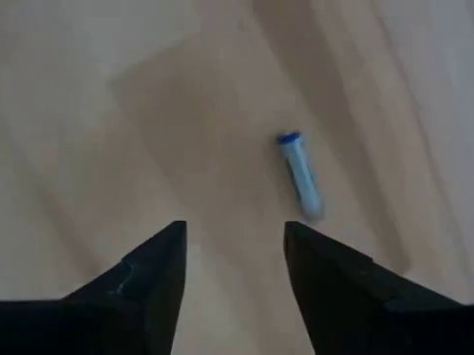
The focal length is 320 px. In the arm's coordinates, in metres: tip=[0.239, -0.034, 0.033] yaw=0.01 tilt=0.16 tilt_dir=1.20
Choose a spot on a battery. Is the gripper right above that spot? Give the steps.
Battery: pixel (301, 175)
Going straight down, the gripper lands at: (221, 198)
Offset right in the picture ≈ 0.038 m
Offset up in the picture ≈ 0.012 m
Picture right, in the arm's axes = (cos(yaw), sin(yaw)) = (cos(0.01), sin(0.01)) = (1.000, 0.010)
Picture up, in the arm's axes = (-sin(yaw), cos(yaw)) = (-0.010, 1.000)
Move = offset right × picture right + offset up × picture up = 0.038 × (1.000, 0.010) + 0.012 × (-0.010, 1.000) = (0.038, 0.012) m
Goal = tip + move = (0.239, -0.034) + (0.038, 0.012) = (0.277, -0.022) m
Length of the move = √(0.038² + 0.012²) = 0.040 m
Lined up (within 0.02 m)? 0.040 ≥ 0.02, so no
